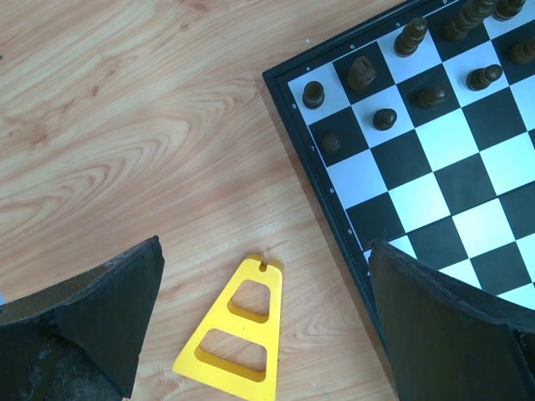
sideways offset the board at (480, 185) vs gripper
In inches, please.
6 in right

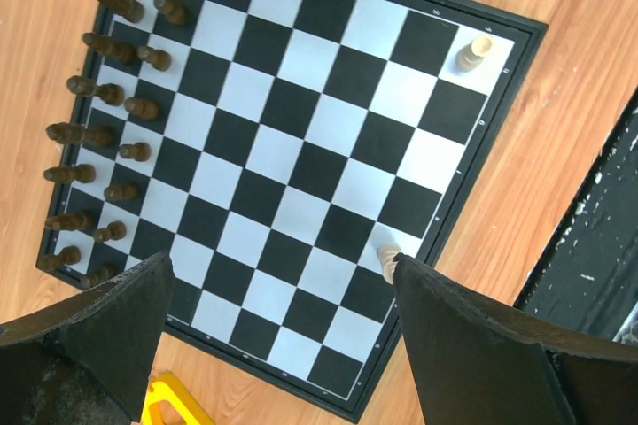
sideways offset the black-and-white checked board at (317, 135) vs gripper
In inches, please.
1 in right

